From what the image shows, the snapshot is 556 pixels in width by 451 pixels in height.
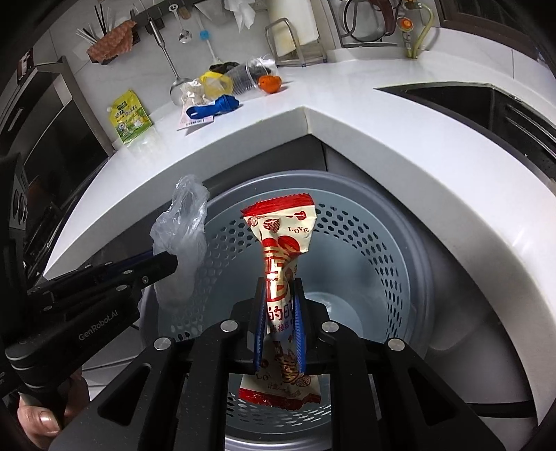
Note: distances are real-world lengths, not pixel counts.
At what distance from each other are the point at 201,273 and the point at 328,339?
0.745 feet

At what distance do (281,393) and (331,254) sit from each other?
0.22 meters

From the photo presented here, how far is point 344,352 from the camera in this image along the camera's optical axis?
0.203 feet

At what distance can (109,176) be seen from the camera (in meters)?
0.33

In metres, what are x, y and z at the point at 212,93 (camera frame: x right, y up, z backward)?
(-0.111, 0.239, -0.286)

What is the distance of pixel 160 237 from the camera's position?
0.14 m

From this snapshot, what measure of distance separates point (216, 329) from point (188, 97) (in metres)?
0.35

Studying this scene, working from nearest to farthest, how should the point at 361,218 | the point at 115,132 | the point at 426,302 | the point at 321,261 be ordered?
1. the point at 426,302
2. the point at 361,218
3. the point at 321,261
4. the point at 115,132

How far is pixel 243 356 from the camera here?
0.212 feet

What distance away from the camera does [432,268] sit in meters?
0.13

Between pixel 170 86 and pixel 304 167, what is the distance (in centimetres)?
63.6

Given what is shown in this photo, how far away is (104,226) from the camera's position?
0.667 feet

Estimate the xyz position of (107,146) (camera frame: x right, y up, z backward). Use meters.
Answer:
(-0.612, 0.322, -0.526)

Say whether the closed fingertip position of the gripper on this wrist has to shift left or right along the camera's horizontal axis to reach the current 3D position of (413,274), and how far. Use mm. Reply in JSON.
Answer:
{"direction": "right", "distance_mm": 94}

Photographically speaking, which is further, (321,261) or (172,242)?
(321,261)

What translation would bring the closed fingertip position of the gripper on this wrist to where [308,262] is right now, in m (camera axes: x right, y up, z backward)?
(0.043, -0.003, -0.192)

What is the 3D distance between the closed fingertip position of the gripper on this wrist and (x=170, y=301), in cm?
10.6

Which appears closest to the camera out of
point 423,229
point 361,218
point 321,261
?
point 423,229

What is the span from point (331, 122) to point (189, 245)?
0.16 metres

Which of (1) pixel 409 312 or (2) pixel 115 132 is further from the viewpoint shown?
(2) pixel 115 132

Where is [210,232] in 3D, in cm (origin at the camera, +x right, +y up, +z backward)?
(-8.6, 0.5, -25.7)

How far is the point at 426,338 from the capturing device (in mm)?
98

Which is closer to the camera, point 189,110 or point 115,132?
point 189,110

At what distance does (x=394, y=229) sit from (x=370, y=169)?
52 millimetres

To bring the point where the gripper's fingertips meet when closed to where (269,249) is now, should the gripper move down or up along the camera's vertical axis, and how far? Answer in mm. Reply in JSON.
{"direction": "up", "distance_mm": 30}

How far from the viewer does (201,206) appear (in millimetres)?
147

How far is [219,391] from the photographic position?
46mm
